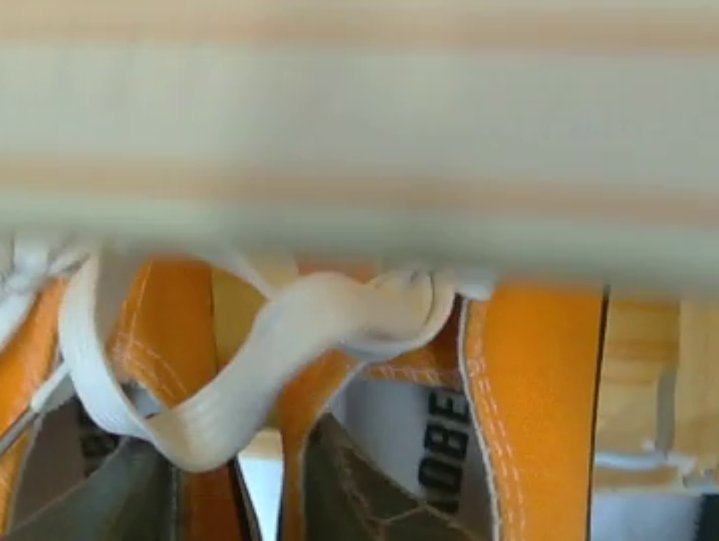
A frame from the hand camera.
### What distance separates the surface at (119, 409) from the surface at (301, 529)? Tell me briefly.
Looks like 0.038 m.

### Need depth of the surface at (393, 529) from the camera. Tell me briefly.
It's about 0.089 m away.

### Looking at this photo, what's the depth of the surface at (643, 385)? Tell me briefly.
It's about 0.201 m away.

### Please tell me the depth of the surface at (399, 389) as seen from the camera. Tell me briefly.
It's roughly 0.179 m from the lens.

### Depth reading at the surface at (173, 505)? Tell me briefly.
The depth is 0.122 m.

